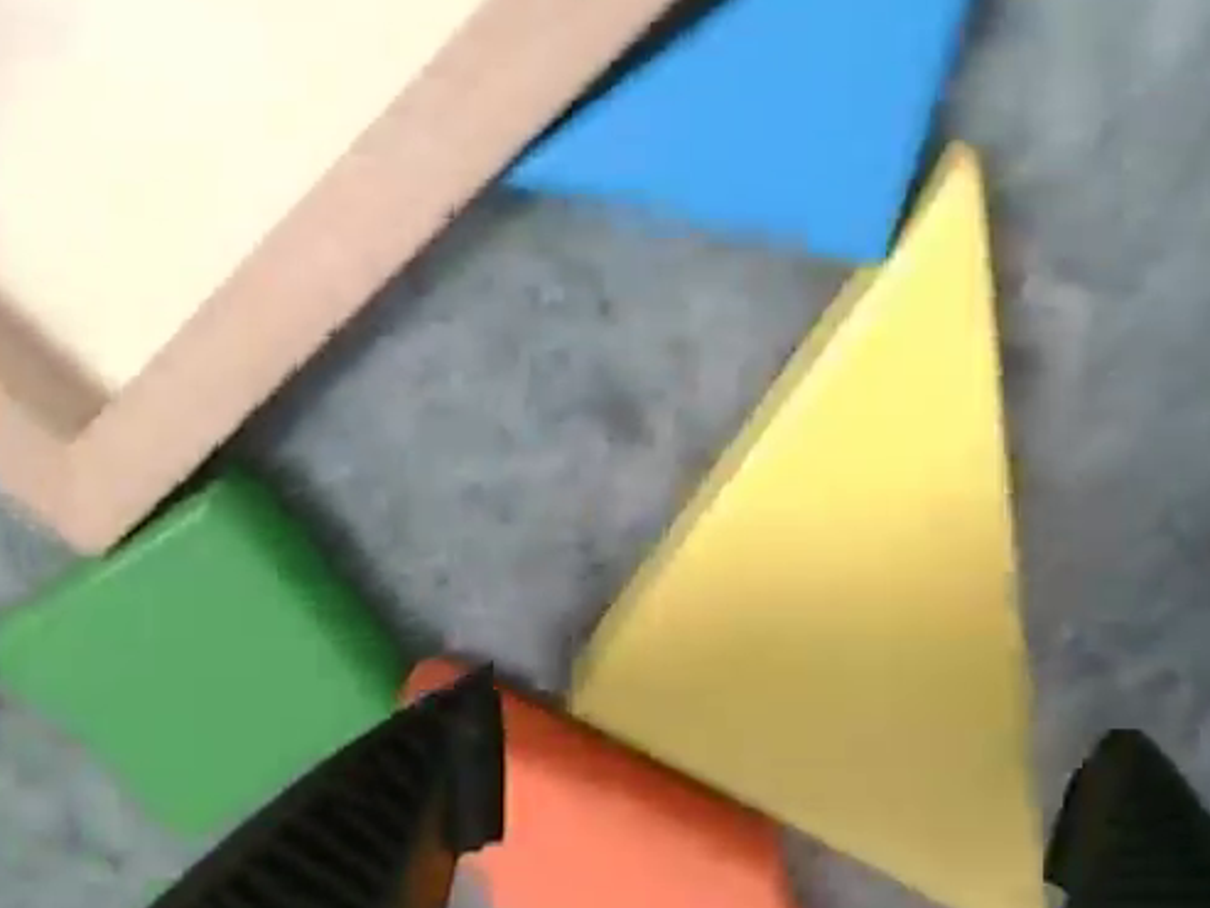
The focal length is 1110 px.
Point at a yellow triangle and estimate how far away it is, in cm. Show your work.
Location: (813, 644)
Opposite edges: (635, 577), (1012, 543)
Size in the image = sqrt((1012 - 635)^2 + (577 - 543)^2) = 379 px
Physical size: about 4.1 cm
Depth = focal length * physical size / size in the image = 1110 * 4.1 / 379 = 12.0 cm
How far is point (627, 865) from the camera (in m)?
0.144
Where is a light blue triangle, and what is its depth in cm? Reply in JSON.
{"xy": [776, 126], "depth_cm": 9.9}
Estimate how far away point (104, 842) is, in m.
0.164
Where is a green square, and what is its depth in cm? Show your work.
Location: (209, 656)
Opposite edges: (82, 742), (330, 569)
Size in the image = sqrt((330 - 82)^2 + (742 - 569)^2) = 302 px
Physical size: about 3.8 cm
Depth = focal length * physical size / size in the image = 1110 * 3.8 / 302 = 14.0 cm
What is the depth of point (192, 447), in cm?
11.6
